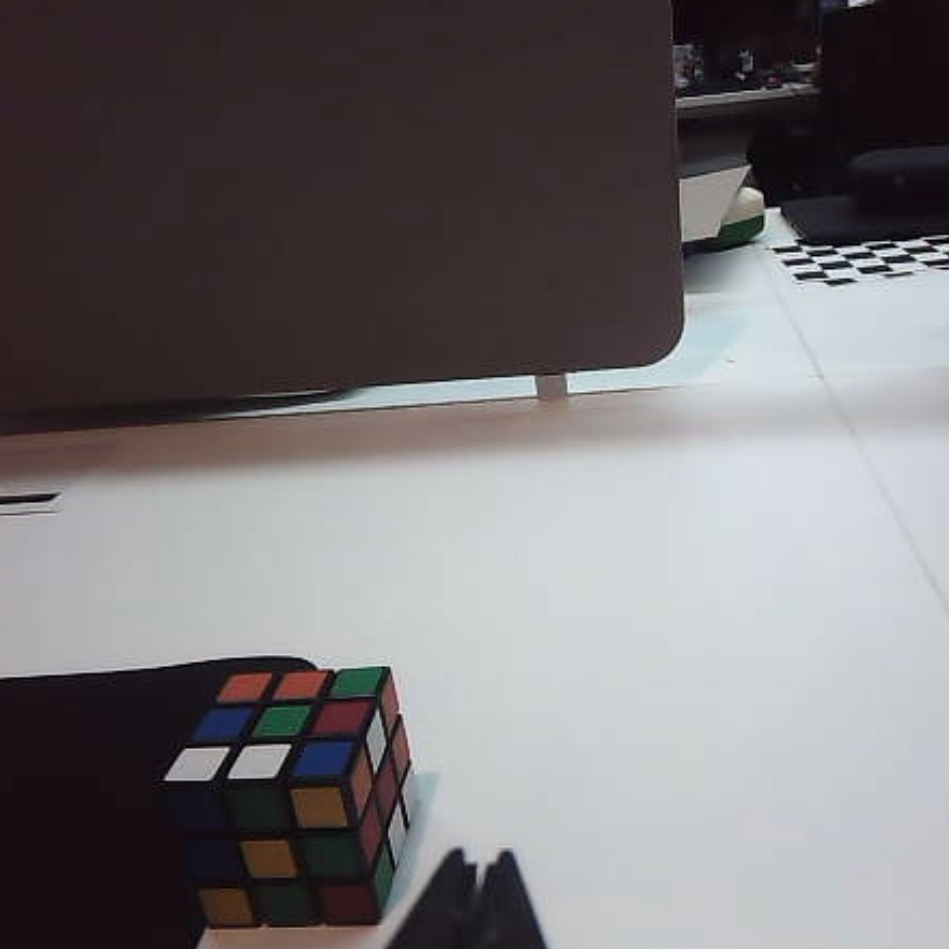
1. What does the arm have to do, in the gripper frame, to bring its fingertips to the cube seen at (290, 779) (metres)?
Left 0.077 m, then down 0.132 m, then forward 0.138 m.
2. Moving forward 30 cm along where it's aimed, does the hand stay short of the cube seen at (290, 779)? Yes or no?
No.
